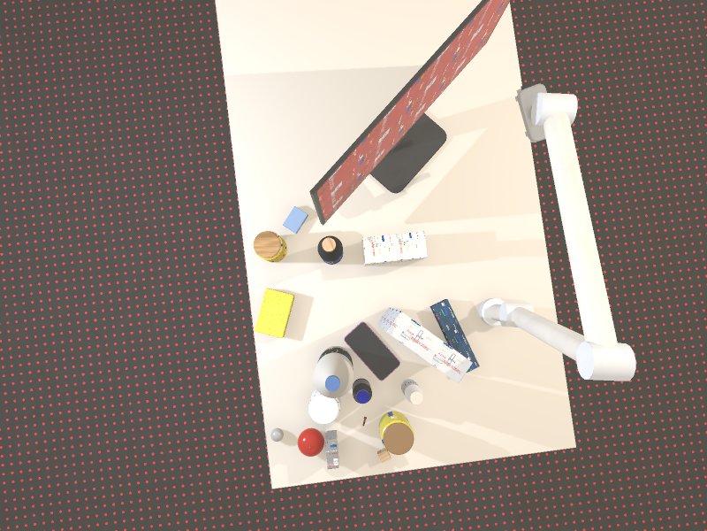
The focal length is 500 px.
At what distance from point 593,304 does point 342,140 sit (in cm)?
81.0

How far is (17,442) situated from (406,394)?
173.5cm

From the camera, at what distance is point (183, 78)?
2.106m

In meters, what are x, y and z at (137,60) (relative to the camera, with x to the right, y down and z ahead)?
(-0.911, -0.862, 2.107)

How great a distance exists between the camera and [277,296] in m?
1.279

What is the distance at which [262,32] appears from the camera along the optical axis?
1.355 meters

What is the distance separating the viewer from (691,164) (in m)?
2.118

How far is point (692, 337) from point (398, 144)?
161.2 cm

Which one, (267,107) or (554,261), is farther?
(554,261)

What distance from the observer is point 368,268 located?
1.323 meters

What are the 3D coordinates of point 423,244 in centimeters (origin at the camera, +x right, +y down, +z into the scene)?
(17.4, -5.1, 123.6)

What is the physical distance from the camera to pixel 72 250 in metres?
2.058

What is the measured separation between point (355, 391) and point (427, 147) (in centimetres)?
66.0

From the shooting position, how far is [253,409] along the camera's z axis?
6.668 ft

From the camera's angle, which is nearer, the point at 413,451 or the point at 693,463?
the point at 413,451

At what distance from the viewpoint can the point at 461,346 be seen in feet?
4.199

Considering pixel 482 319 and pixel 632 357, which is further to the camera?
pixel 482 319
